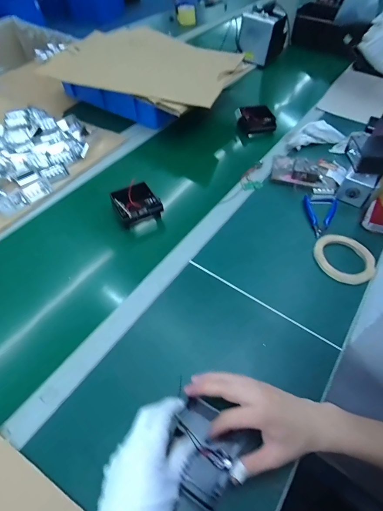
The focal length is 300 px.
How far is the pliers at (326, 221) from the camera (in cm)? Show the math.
Edges: (318, 195), (318, 238)
Real size parallel to the image plane ≈ 9.4 cm
Size in pixels = 238 - 195 = 43 px
Depth = focal length · real size / size in pixels = 300 · 9.4 / 43 = 65.6 cm
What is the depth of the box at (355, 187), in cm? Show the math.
Edges: (366, 174), (348, 205)
Real size parallel to the image plane ≈ 8.0 cm
Size in pixels = √((366 - 348)² + (205 - 174)²) = 36 px
Depth = focal length · real size / size in pixels = 300 · 8.0 / 36 = 66.7 cm
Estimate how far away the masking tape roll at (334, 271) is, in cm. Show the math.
Edges: (314, 260), (375, 260)
Real size parallel to the image plane ≈ 12.0 cm
Size in pixels = 375 - 314 = 61 px
Depth = focal length · real size / size in pixels = 300 · 12.0 / 61 = 59.0 cm
